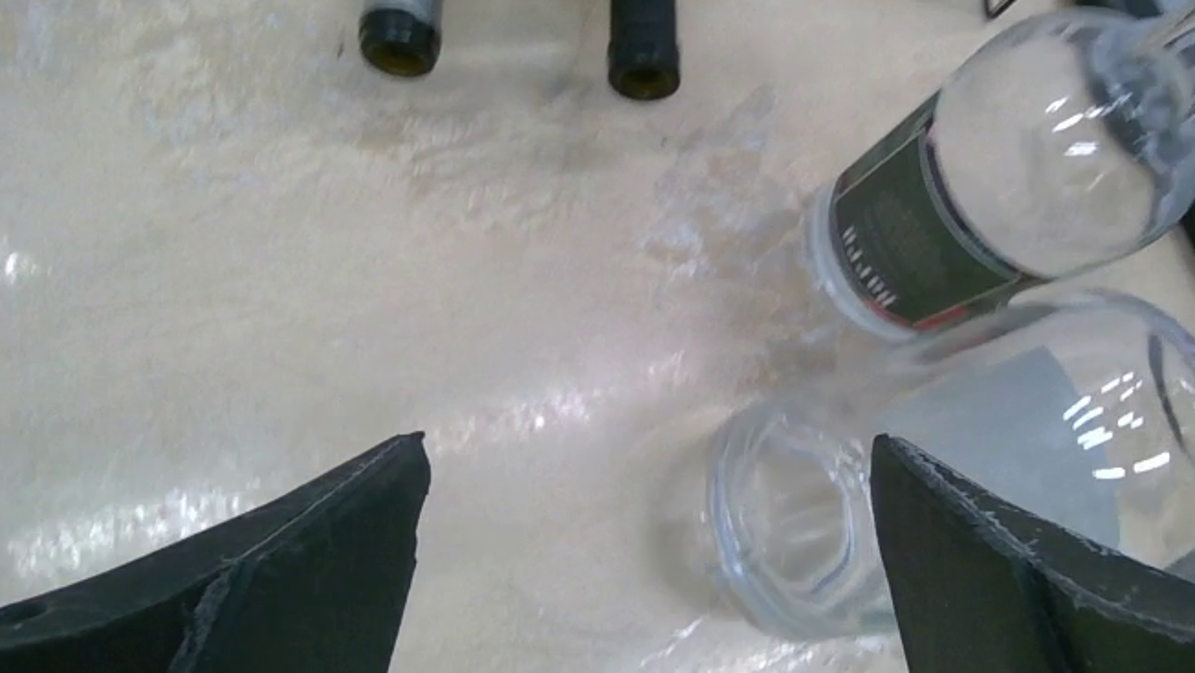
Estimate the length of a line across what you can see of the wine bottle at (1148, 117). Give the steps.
Real size: about 7.2 cm
Edge pixels: (1104, 12), (1187, 208)
Apparent size = sqrt((1187 - 1104)^2 + (208 - 12)^2) = 213 px
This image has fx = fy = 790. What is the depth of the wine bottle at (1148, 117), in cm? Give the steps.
Depth = focal length * real size / apparent size = 790 * 7.2 / 213 = 26.7 cm
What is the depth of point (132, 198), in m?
0.296
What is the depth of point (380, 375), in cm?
30.8
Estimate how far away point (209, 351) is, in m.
0.291
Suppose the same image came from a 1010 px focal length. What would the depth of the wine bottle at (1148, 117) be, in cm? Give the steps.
Depth = focal length * real size / apparent size = 1010 * 7.2 / 213 = 34.1 cm
